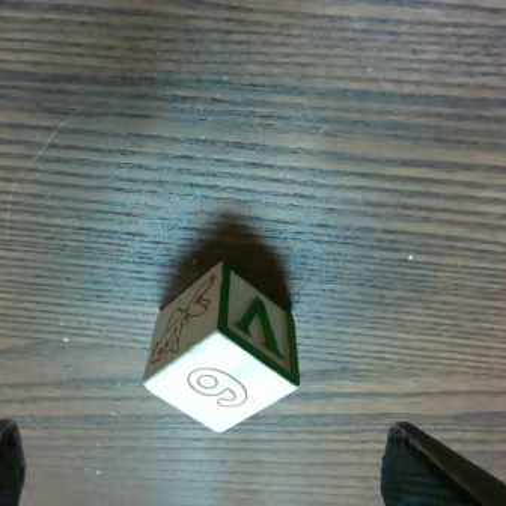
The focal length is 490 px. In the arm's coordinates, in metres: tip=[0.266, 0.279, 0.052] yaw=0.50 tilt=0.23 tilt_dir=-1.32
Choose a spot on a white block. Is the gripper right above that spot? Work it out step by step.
White block: pixel (223, 356)
Spot straight below the gripper: (208, 331)
Error right in the image ~ 0.003 m
Error up in the image ~ -0.004 m
Image right, in the arm's axes = (cos(yaw), sin(yaw)) = (cos(0.50), sin(0.50)) = (0.878, 0.479)
Image up, in the arm's axes = (-sin(yaw), cos(yaw)) = (-0.479, 0.878)
Move = error right * image right + error up * image up = 0.003 * (0.878, 0.479) + (-0.004) * (-0.479, 0.878) = (0.005, -0.002) m
Goal = tip + move = (0.266, 0.279) + (0.005, -0.002) = (0.271, 0.277) m
Distance to move = sqrt(0.005**2 + (-0.002)**2) = 0.005 m
Lined up (within 0.02 m)? 0.005 < 0.02, so yes
